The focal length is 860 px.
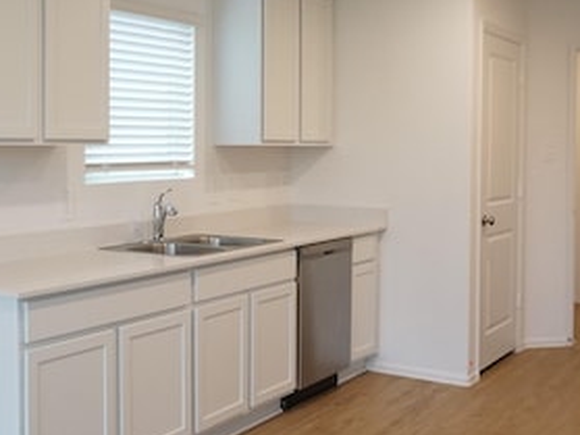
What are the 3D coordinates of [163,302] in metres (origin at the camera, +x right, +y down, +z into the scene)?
(-0.51, 0.34, 3.41)

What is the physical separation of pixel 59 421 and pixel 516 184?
375 centimetres

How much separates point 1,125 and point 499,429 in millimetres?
2763

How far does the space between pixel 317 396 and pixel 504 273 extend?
5.40ft

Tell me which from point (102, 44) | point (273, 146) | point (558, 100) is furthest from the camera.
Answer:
point (558, 100)

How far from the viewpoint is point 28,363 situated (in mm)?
2794

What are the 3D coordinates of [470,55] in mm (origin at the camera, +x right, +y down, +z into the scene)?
(999, -909, 4901)

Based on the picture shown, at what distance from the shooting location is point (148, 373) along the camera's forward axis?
335 centimetres

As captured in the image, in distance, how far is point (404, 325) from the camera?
5.22 m

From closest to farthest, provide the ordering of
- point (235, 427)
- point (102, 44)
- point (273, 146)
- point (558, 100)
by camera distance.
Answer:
point (102, 44)
point (235, 427)
point (273, 146)
point (558, 100)

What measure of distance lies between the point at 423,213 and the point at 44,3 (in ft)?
8.81

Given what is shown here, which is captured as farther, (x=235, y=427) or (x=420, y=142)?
(x=420, y=142)

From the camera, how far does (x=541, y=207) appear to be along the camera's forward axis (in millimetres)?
6043

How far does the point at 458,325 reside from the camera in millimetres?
5045

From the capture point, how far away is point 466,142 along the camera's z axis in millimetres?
4928

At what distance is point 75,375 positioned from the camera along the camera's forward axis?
3.00 metres

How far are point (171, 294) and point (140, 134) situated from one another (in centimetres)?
109

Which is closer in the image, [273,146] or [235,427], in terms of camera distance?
[235,427]

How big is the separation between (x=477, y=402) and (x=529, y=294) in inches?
60.4

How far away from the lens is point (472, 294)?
5064 mm

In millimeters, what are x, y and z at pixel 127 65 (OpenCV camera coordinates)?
(-794, -742, 4118)

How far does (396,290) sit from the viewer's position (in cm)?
522

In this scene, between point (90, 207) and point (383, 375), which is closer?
point (90, 207)
